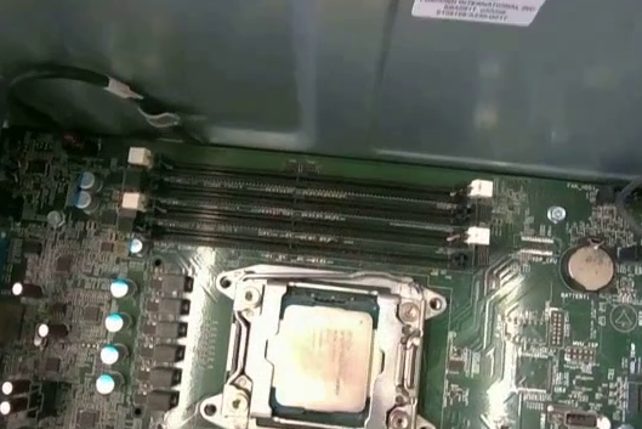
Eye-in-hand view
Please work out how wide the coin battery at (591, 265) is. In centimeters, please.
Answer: Approximately 2.4 cm.
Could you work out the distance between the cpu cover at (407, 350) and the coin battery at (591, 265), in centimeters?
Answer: Approximately 9.0 cm.
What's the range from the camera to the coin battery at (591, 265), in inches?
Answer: Approximately 8.3 in.
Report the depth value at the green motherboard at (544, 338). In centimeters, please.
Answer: Approximately 21.3 cm.
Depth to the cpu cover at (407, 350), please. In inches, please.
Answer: Approximately 8.1 in.
